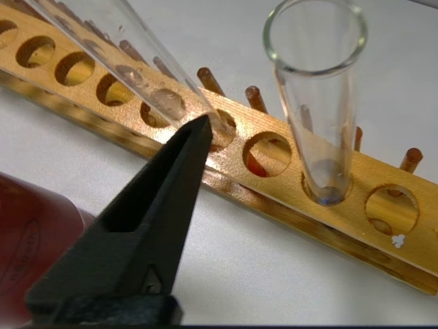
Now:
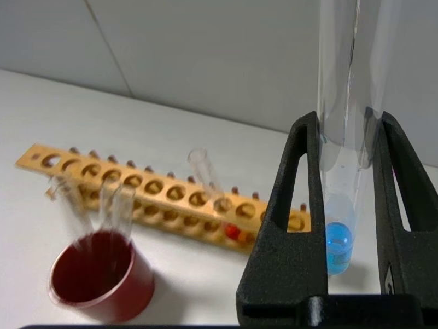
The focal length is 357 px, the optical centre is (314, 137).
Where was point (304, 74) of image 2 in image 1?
out of view
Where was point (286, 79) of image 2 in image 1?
out of view
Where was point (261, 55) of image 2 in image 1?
out of view
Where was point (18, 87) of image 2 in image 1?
out of view
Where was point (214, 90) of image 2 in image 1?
out of view
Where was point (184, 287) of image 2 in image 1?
hidden
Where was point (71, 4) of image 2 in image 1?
out of view
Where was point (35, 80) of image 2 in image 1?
out of view
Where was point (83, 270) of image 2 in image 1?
out of view
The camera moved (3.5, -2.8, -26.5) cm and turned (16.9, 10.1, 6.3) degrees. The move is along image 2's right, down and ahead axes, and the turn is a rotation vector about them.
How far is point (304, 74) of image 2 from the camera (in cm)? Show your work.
In image 1: out of view, so can't triangulate
Depth by eye ≈ 50.5 cm
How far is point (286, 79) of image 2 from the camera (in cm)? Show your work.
In image 1: out of view, so can't triangulate
Depth by eye ≈ 52.2 cm
